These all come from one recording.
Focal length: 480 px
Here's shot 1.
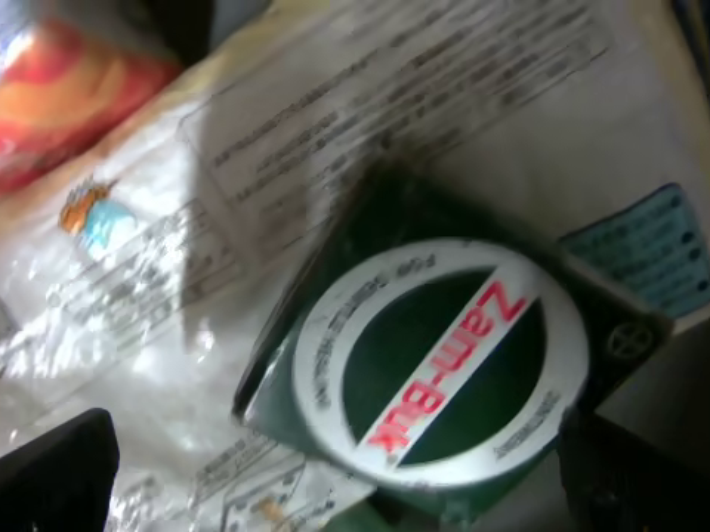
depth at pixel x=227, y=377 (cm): 11
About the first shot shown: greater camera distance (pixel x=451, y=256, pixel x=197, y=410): pixel x=197, y=410
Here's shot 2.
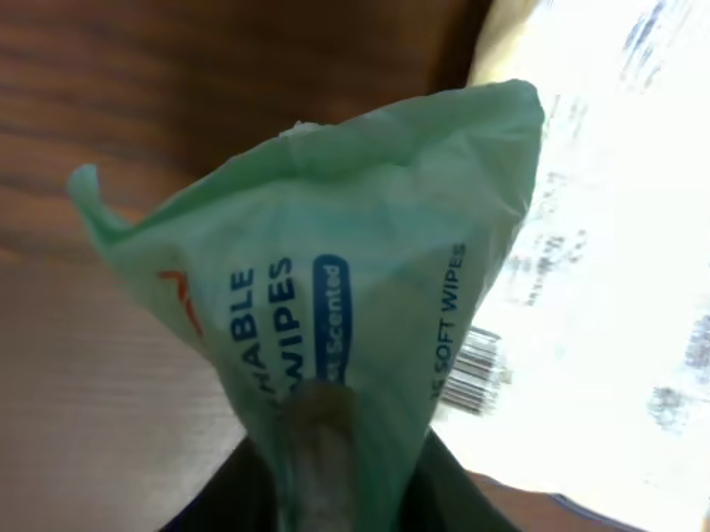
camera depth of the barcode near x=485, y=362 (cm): 13
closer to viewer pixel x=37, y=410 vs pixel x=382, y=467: pixel x=382, y=467
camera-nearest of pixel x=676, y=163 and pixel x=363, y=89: pixel x=676, y=163
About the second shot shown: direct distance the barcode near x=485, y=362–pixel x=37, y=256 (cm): 14
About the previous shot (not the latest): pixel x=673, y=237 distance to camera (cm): 10
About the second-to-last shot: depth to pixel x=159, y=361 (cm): 11
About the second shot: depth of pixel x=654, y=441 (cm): 14
